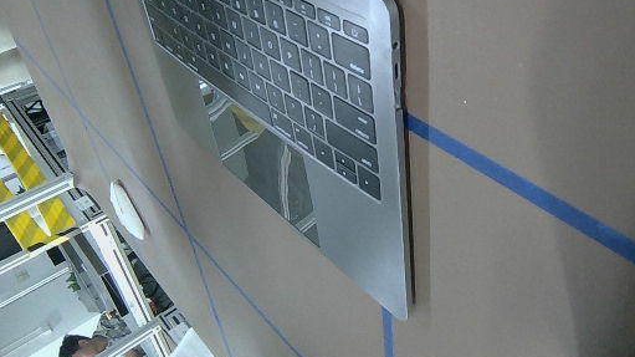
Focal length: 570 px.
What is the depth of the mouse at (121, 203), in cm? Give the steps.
Actual size: about 10.9 cm
Edges: (112, 183), (139, 239)
Apparent size = sqrt((139 - 112)^2 + (239 - 183)^2) = 62 px
Distance from the camera = focal length * actual size / apparent size = 570 * 10.9 / 62 = 100.2 cm
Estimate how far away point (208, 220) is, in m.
0.646
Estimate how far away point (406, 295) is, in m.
0.332
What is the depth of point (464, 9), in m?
0.210
